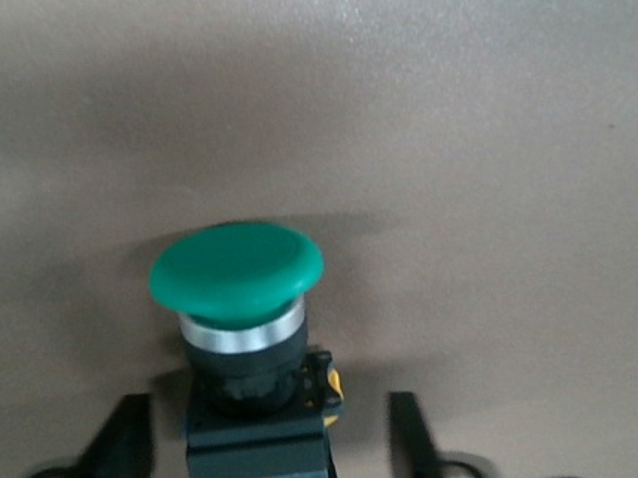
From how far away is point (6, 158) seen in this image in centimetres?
13.7

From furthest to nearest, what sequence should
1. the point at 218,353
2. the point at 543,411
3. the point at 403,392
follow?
the point at 543,411 > the point at 403,392 > the point at 218,353

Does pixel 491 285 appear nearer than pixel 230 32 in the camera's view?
No

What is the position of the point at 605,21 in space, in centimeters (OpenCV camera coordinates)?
(7.2, -5.5, 14.2)

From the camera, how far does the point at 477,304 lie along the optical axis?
0.540 ft

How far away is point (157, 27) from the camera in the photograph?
0.430ft

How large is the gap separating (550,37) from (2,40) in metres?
0.132

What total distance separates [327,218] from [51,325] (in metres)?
0.079

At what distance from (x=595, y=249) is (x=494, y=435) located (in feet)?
0.211

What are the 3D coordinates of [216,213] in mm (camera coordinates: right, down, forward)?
(-26, -7, 148)

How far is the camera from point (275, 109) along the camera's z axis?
0.141 m

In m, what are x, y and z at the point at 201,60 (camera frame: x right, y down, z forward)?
(-0.028, -0.043, 0.135)

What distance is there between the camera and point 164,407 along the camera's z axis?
0.542ft

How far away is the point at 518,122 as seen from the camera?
5.83 inches

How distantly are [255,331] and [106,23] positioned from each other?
79 mm

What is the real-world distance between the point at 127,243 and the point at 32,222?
24 mm

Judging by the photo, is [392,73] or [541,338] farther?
[541,338]

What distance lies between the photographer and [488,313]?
0.544 ft

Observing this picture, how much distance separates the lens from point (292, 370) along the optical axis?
0.138 metres

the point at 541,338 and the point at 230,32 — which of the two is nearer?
the point at 230,32

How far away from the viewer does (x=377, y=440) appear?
0.578 feet

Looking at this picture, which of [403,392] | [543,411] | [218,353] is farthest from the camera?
[543,411]

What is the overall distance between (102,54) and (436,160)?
0.086 meters
